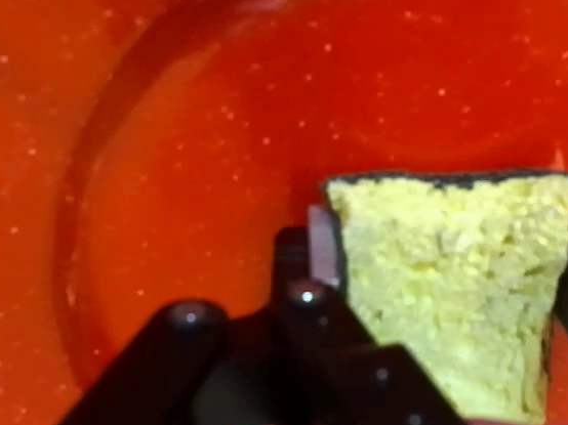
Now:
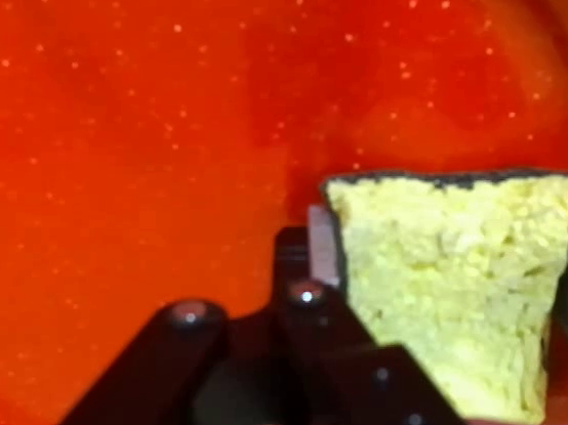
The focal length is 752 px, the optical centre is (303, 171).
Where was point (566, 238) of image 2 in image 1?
moved
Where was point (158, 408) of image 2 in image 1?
on the gripper
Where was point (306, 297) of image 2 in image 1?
on the gripper
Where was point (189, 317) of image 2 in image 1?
on the gripper
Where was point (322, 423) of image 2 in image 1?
on the gripper
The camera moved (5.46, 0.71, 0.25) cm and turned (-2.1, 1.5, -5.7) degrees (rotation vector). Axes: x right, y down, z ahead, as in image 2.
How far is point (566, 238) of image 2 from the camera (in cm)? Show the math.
In image 1: it moved, so can't triangulate
Depth by eye ≈ 15.2 cm
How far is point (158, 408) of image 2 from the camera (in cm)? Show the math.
In image 1: it moves with the camera, so can't triangulate
Depth by eye ≈ 9.8 cm
